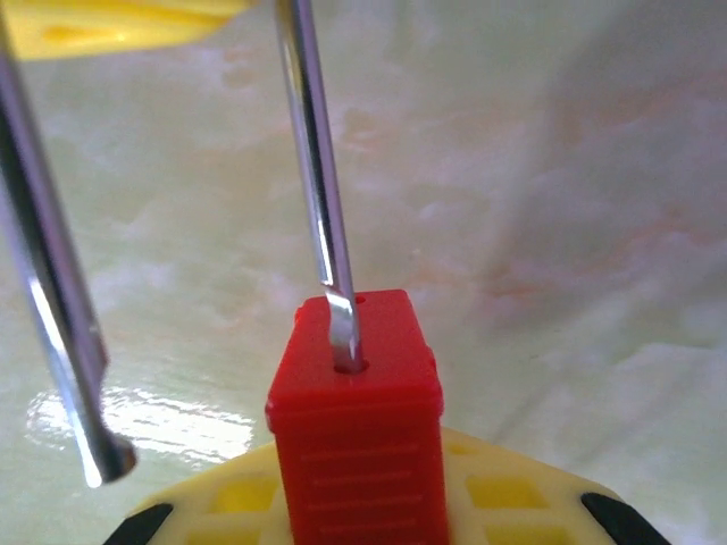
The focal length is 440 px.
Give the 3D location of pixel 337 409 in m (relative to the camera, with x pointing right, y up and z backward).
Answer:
(-0.003, -0.016, -0.051)

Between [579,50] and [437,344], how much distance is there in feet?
0.25

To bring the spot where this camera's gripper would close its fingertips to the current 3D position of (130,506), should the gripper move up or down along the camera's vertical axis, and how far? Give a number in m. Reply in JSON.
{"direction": "down", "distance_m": 0.021}

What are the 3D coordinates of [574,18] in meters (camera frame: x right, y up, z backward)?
(0.048, 0.059, -0.102)

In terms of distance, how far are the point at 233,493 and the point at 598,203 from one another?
100mm

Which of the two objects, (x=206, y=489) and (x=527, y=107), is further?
(x=527, y=107)

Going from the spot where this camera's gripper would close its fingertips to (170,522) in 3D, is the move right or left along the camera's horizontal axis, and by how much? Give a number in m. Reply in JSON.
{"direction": "left", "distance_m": 0.028}

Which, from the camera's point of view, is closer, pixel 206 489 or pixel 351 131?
pixel 206 489

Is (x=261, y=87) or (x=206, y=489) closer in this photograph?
(x=206, y=489)

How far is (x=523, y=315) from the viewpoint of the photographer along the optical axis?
109 mm

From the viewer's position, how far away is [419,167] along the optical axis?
10.4 centimetres

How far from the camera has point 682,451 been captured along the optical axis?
11.5cm

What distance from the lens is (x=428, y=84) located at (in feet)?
0.33

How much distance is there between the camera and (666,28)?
0.10 meters

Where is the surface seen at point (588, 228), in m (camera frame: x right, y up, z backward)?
(0.054, 0.011, -0.107)

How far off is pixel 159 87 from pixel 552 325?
0.355 feet

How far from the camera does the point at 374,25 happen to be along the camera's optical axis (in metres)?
0.10

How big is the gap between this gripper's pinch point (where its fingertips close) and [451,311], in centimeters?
3.6

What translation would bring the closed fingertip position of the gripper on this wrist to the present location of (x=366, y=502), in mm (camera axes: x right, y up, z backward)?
(-2, 9, 39)

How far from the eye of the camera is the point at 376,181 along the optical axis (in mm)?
103

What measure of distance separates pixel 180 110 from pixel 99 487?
3.61 inches

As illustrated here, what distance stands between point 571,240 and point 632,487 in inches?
2.68

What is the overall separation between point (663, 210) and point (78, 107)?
0.14m

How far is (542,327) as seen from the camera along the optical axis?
0.11 meters

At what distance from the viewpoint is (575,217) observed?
107 mm
